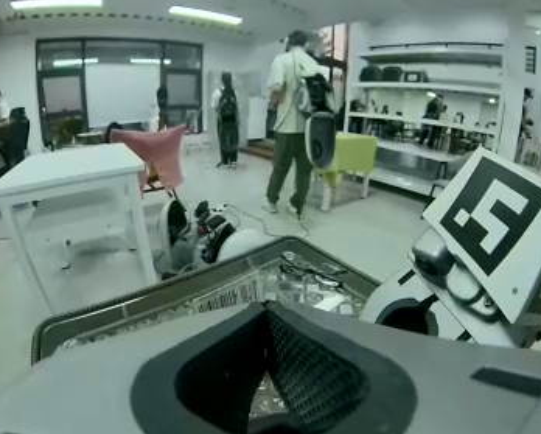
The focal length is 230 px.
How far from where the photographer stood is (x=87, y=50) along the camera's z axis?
2.97 meters

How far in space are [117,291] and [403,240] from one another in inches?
85.86

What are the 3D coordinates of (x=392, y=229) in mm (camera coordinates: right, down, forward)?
(1146, 133, 2114)

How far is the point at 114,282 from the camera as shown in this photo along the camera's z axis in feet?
4.23

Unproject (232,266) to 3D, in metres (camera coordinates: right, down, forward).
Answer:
(-0.084, 0.112, 0.520)

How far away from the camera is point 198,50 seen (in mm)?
4193

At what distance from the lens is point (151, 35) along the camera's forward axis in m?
3.48

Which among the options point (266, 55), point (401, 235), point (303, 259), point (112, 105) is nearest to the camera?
point (303, 259)

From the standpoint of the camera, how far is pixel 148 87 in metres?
3.98

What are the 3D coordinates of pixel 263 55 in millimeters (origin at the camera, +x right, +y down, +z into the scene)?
(-142, -4050, 5111)

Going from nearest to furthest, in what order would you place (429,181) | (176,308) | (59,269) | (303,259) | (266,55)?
(176,308) → (303,259) → (59,269) → (429,181) → (266,55)

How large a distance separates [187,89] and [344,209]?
4.20m

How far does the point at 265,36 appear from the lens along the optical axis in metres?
4.39

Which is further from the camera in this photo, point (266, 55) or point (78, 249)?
point (266, 55)

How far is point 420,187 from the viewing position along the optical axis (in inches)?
109.07

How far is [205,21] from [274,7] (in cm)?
150.1

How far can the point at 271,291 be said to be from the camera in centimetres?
48.0

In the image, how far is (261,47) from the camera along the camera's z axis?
4.99m

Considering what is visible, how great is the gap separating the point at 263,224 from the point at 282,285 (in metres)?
1.60

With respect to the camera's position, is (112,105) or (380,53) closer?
(380,53)

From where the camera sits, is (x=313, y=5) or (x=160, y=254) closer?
(x=160, y=254)

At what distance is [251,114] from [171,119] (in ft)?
5.93

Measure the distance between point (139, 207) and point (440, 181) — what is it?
2.61 m
